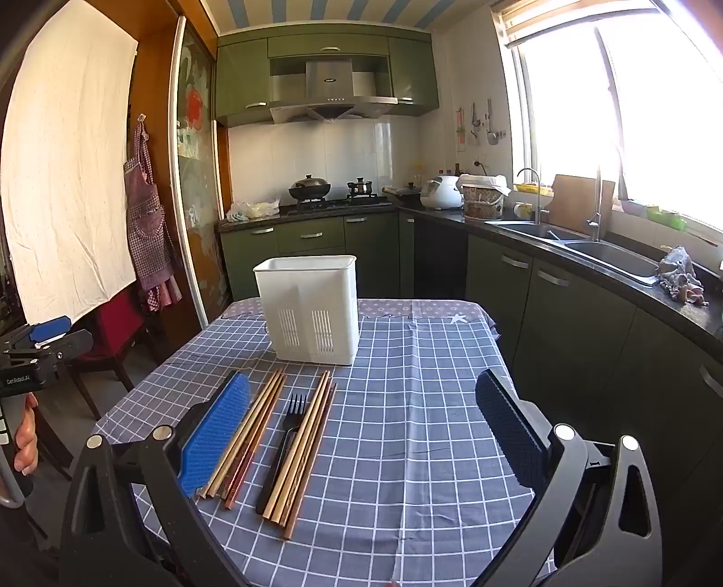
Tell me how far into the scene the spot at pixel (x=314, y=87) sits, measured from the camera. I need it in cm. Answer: The camera is 165.5 centimetres from the spot at pixel (x=314, y=87).
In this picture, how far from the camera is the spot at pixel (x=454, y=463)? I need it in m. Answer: Estimated at 0.241 metres.
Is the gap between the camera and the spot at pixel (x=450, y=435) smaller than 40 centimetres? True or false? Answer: True
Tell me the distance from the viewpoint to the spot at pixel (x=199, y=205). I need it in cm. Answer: It's about 142.9 centimetres away.
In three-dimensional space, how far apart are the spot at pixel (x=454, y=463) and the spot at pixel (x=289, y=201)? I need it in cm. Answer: About 232.2 centimetres.
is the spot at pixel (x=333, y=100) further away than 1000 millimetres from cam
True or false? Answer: True
